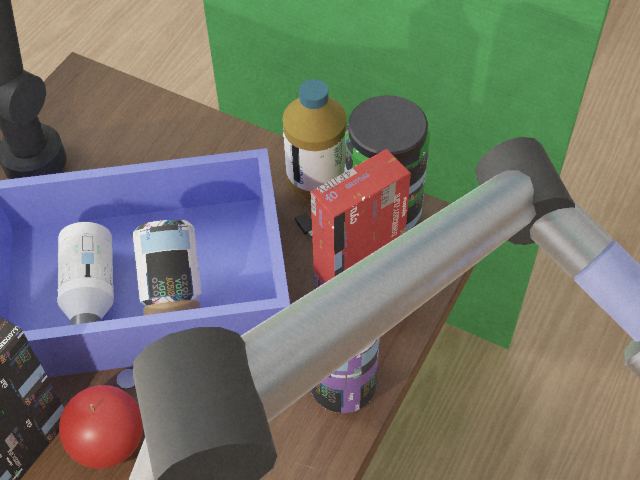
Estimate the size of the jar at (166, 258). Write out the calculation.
Actual span ≈ 9.0 cm
Edge pixels: (162, 220), (172, 311)
Span in the image = sqrt((172 - 162)^2 + (311 - 220)^2) = 92 px
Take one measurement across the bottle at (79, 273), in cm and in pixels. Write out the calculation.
Actual span ≈ 5.3 cm
Edge pixels: (58, 273), (112, 273)
Span in the image = 112 - 58 = 54 px
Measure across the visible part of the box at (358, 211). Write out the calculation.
Actual span ≈ 11.1 cm
Edge pixels: (313, 240), (409, 180)
Span in the image = sqrt((409 - 313)^2 + (240 - 180)^2) = 113 px
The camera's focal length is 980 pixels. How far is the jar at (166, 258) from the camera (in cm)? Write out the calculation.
Depth = focal length * actual span / span in the image = 980 * 9.0 / 92 = 95.9 cm
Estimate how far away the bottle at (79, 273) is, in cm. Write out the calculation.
Depth = focal length * actual span / span in the image = 980 * 5.3 / 54 = 96.2 cm
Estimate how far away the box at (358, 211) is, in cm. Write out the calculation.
Depth = focal length * actual span / span in the image = 980 * 11.1 / 113 = 96.3 cm
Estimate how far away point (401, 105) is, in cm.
98.4
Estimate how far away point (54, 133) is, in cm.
111.8
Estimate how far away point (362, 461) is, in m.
0.921
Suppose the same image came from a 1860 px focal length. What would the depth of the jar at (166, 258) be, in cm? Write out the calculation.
Depth = focal length * actual span / span in the image = 1860 * 9.0 / 92 = 182.0 cm
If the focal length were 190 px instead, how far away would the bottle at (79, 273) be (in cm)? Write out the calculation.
Depth = focal length * actual span / span in the image = 190 * 5.3 / 54 = 18.6 cm
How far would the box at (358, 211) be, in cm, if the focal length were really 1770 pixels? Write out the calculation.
Depth = focal length * actual span / span in the image = 1770 * 11.1 / 113 = 173.9 cm
